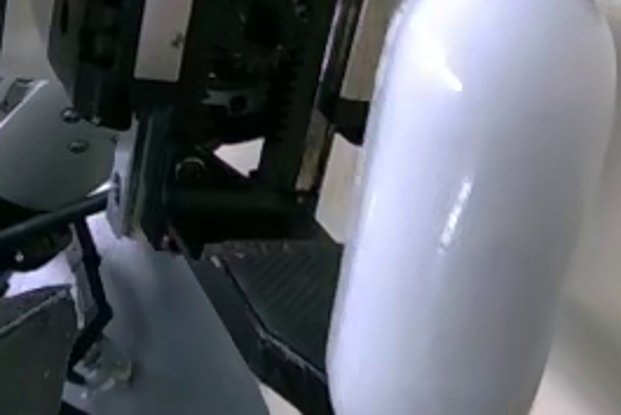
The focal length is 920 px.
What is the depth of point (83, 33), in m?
0.15
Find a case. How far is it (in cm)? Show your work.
Location: (474, 202)
Edges: (353, 191), (575, 241)
Apparent span = sqrt((575 - 353)**2 + (241 - 191)**2) = 228 px
True span ~ 2.1 cm
Depth = focal length * true span / apparent span = 920 * 2.1 / 228 = 8.5 cm
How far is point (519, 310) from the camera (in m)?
0.08
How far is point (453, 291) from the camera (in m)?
0.08
